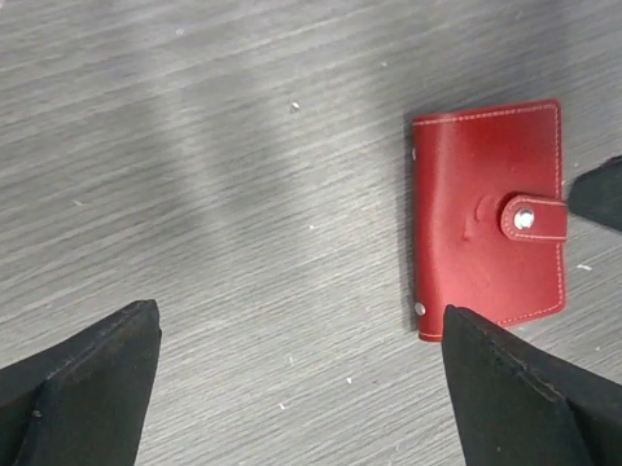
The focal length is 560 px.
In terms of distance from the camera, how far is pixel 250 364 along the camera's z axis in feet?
0.829

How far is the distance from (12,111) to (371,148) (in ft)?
0.476

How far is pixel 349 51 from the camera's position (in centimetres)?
24.2

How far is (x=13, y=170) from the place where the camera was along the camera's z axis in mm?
209

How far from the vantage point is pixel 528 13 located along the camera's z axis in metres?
0.266

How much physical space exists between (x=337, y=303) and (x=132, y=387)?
0.145 m

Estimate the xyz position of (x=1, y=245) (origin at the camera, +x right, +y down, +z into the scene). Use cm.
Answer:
(-11.8, 0.5, 21.2)

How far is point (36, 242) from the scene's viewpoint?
216 mm

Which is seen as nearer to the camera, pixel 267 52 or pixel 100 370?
pixel 100 370

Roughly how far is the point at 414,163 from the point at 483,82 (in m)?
0.053

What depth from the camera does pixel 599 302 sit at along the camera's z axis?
312mm

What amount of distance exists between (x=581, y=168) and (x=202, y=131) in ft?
0.641

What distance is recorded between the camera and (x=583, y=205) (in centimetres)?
19.4

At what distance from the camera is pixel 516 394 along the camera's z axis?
0.317ft

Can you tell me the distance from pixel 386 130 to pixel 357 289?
7.5cm

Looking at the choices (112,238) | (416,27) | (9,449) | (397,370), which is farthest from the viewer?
(397,370)

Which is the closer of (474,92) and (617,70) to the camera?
(474,92)

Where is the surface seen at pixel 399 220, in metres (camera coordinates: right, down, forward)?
(0.042, -0.006, 0.264)

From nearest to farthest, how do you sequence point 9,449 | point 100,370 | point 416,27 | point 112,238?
point 9,449
point 100,370
point 112,238
point 416,27

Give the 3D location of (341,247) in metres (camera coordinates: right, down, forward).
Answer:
(0.014, 0.007, 0.257)

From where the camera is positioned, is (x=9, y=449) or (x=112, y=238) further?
(x=112, y=238)

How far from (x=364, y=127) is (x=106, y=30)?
4.41 inches

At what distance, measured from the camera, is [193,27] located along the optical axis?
0.724 ft
